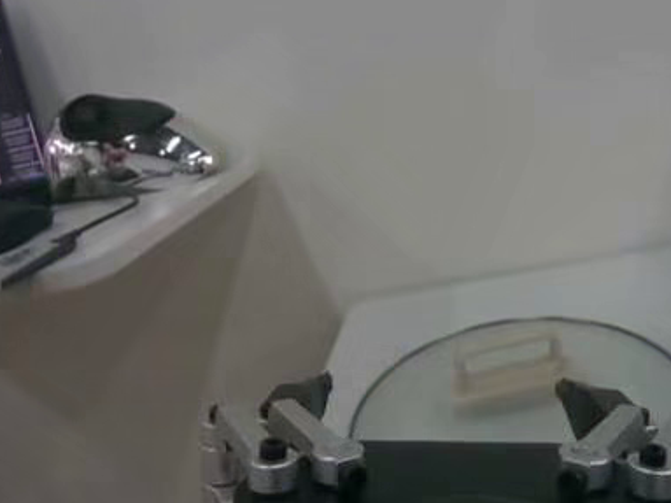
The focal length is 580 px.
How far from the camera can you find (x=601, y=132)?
621 millimetres

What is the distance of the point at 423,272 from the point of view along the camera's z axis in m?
0.728

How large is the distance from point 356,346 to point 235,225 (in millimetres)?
239

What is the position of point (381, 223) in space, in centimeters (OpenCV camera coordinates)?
(5.8, -3.5, 71.8)

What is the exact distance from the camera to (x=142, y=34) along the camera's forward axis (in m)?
0.702

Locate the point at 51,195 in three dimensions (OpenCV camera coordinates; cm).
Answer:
(-31.9, -6.4, 71.0)

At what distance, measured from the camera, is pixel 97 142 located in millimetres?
669

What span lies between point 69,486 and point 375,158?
732 millimetres

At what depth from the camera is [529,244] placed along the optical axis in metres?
0.685

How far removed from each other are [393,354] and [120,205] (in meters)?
0.306

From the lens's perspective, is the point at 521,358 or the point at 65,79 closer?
the point at 521,358

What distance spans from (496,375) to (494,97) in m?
0.337

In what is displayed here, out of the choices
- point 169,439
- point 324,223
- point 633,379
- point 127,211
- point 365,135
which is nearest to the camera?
point 633,379

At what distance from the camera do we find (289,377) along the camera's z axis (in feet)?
2.713

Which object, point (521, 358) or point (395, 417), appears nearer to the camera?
point (521, 358)

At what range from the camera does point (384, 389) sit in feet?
1.759

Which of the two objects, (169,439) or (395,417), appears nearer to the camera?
(395,417)

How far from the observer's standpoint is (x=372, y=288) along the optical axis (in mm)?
751

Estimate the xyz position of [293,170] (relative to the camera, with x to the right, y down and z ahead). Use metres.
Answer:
(-0.048, -0.098, 0.719)

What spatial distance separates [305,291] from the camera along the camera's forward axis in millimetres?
775

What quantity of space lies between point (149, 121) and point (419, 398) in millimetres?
413

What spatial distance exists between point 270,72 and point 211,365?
1.353ft

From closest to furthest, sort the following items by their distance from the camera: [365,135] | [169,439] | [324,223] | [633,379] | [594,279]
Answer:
[633,379], [594,279], [365,135], [324,223], [169,439]
